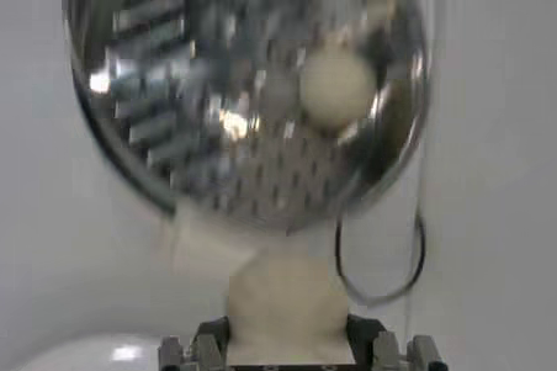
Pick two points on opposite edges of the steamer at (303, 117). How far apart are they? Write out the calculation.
True size ≈ 27.6 cm
Edges: (88, 117), (425, 117)
Apparent size = 425 − 88 = 337 px
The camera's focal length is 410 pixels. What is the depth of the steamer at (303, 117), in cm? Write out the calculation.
Depth = focal length × true size ÷ apparent size = 410 × 27.6 ÷ 337 = 33.6 cm
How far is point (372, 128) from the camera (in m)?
0.40
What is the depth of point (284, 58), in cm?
38.8
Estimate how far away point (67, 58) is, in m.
0.47
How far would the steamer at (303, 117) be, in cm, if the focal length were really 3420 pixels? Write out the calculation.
Depth = focal length × true size ÷ apparent size = 3420 × 27.6 ÷ 337 = 280.1 cm
